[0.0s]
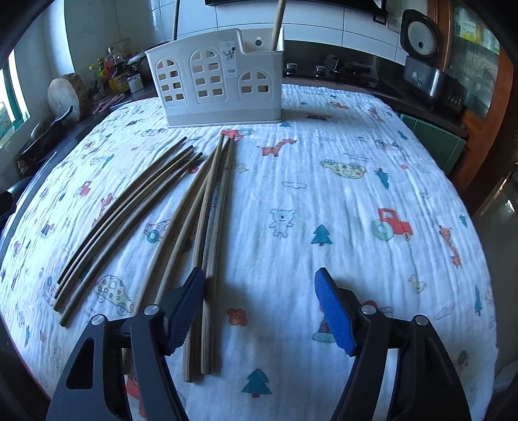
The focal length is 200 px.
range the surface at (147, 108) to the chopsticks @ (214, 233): 446 millimeters
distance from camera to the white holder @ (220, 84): 217 millimeters
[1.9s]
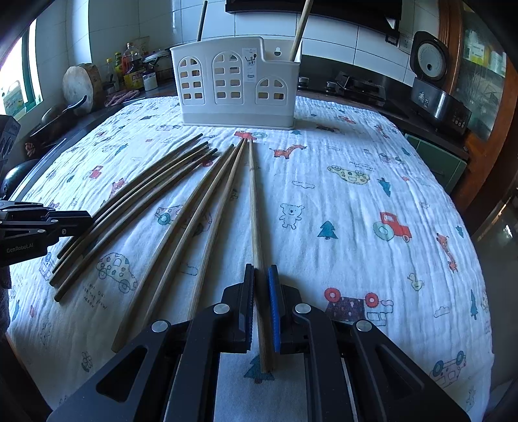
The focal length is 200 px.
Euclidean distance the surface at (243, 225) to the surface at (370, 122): 393 millimeters
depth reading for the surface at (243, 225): 156 millimeters
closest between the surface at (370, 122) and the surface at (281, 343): The surface at (281, 343)
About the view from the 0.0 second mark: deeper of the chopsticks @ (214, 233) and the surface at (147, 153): The surface at (147, 153)
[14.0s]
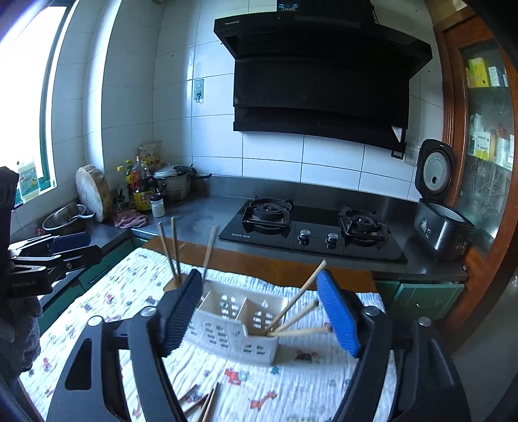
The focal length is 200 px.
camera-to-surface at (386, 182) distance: 923 millimeters
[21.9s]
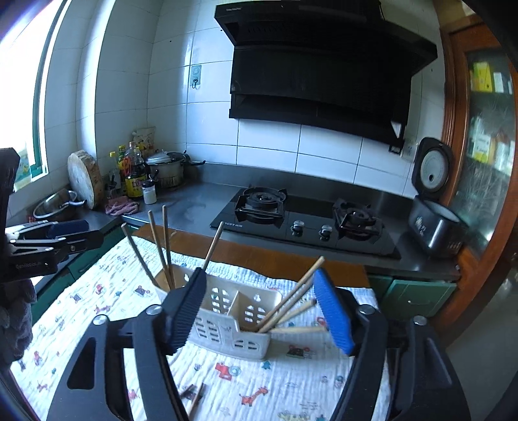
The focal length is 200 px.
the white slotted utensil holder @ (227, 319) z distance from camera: 235 millimeters
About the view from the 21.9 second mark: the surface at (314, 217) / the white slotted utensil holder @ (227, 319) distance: 693 millimeters
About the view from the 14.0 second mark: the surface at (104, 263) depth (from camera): 642 millimeters
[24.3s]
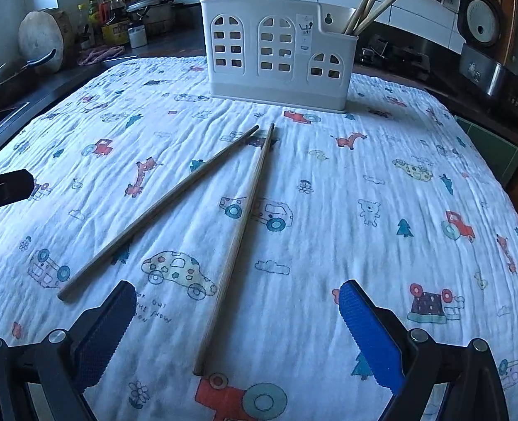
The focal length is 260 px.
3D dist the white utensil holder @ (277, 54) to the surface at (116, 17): 873 millimeters
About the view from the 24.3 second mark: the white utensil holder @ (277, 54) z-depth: 267 millimeters
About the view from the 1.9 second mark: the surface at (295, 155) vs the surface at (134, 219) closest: The surface at (134, 219)
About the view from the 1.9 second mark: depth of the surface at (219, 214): 159 millimeters
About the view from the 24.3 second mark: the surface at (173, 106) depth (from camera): 312 millimeters
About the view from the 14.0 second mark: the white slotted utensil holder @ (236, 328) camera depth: 249 millimeters
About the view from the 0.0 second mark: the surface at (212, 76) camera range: 207 millimeters
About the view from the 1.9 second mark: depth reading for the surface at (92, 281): 115 millimeters
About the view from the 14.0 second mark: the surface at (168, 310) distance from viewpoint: 75 millimeters
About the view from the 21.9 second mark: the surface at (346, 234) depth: 756 millimeters
